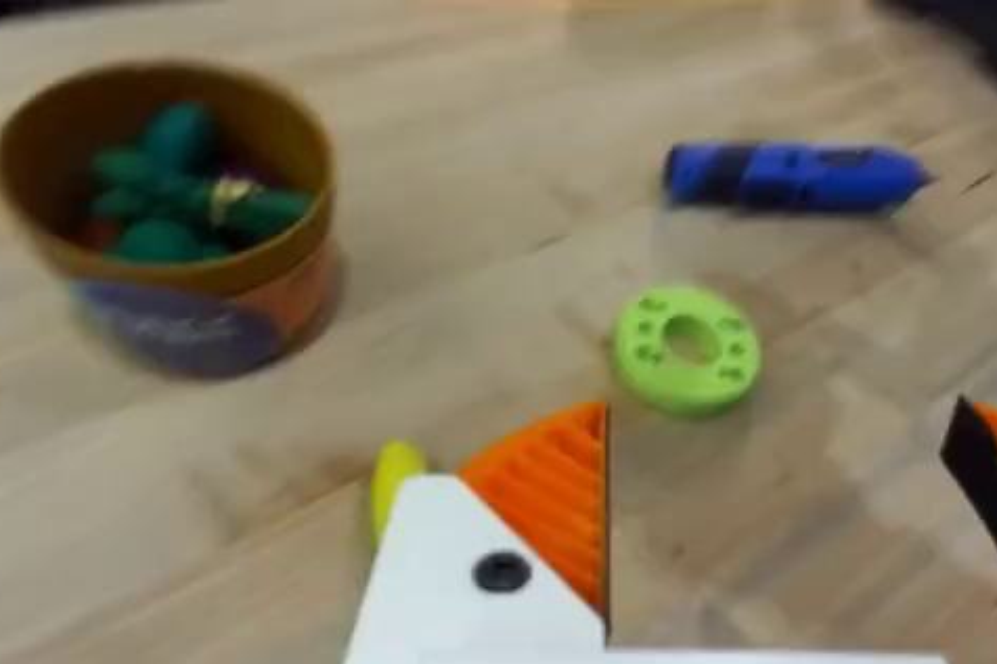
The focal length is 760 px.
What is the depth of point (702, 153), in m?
0.531
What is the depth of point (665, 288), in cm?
50.4
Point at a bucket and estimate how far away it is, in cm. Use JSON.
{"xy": [212, 315], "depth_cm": 34.6}
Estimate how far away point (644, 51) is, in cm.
65.3
